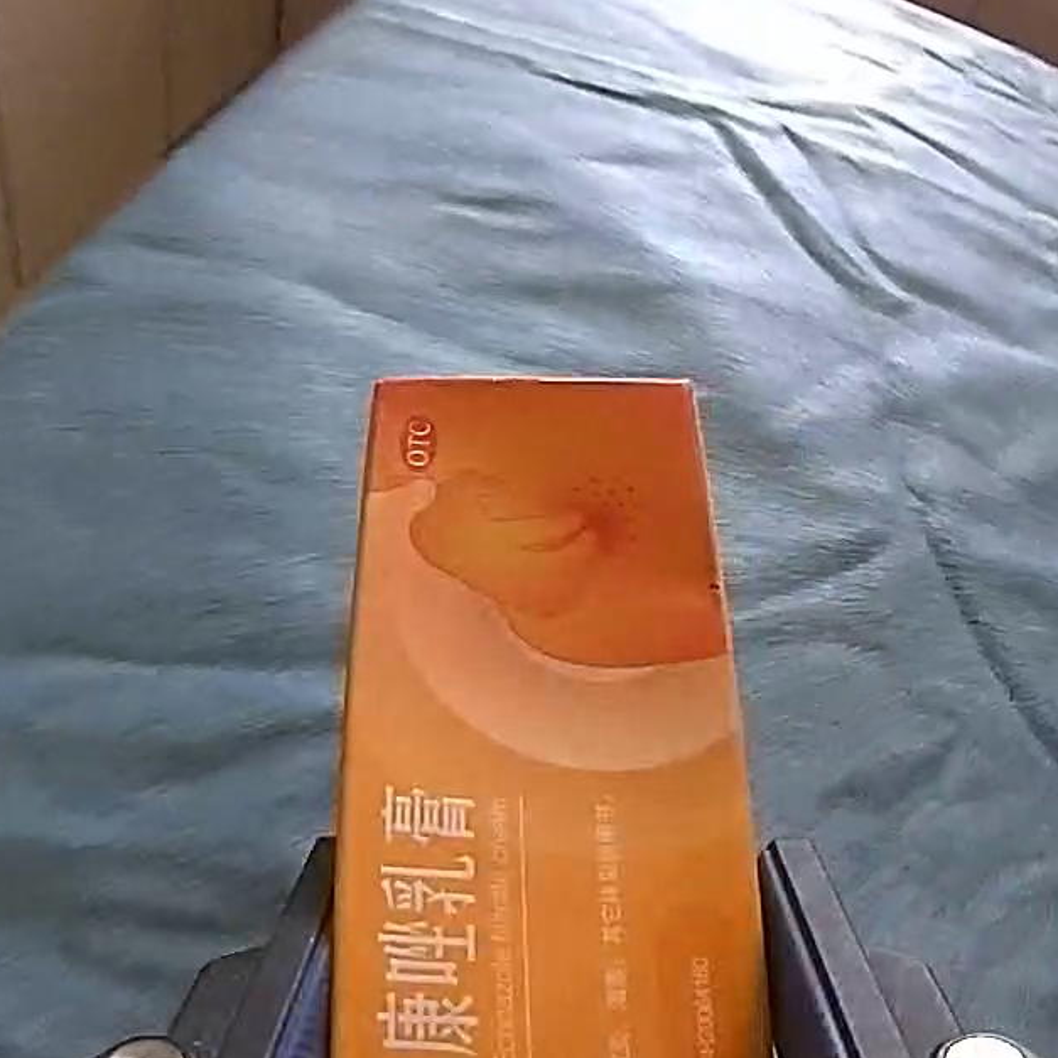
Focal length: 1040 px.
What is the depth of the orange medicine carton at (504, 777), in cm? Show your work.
Physical size ≈ 4.3 cm
Endpoints: (335, 782), (746, 770)
Size in the image = √((746 - 335)² + (782 - 770)²) = 411 px
Depth = focal length · physical size / size in the image = 1040 · 4.3 / 411 = 10.9 cm
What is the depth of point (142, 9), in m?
1.149
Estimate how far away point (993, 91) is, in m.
0.464
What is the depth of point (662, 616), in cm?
11.7
